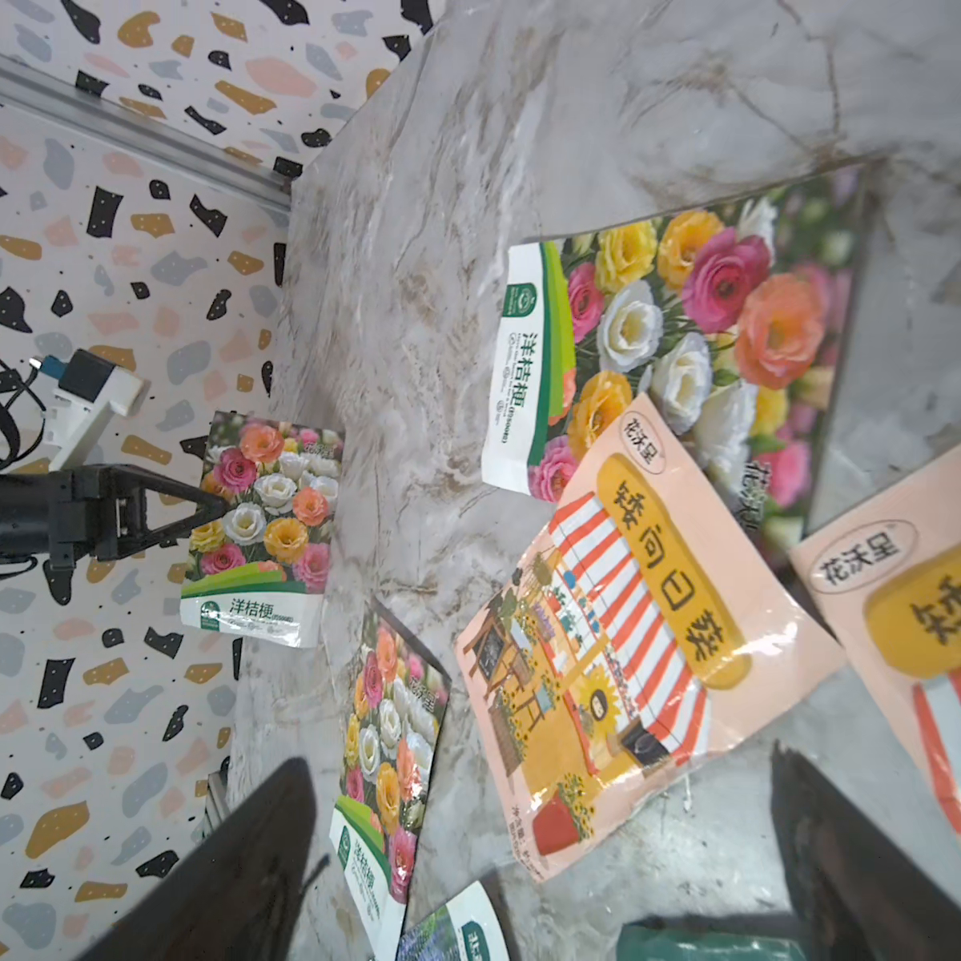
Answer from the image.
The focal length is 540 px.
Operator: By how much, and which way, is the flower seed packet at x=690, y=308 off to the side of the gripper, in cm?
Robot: 5.3 centimeters right.
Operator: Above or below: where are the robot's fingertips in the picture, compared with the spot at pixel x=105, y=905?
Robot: Above.
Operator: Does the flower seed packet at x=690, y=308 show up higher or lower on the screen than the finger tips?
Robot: Higher.
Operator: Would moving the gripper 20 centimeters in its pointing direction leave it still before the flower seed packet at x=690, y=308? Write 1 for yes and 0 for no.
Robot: 0
